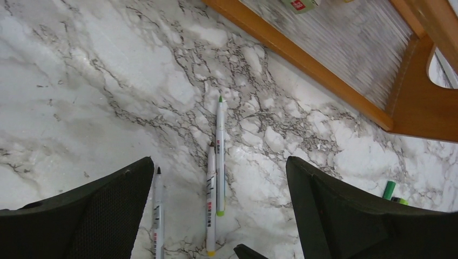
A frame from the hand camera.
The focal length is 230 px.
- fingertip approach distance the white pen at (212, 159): 5.9 centimetres
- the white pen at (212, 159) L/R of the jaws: left
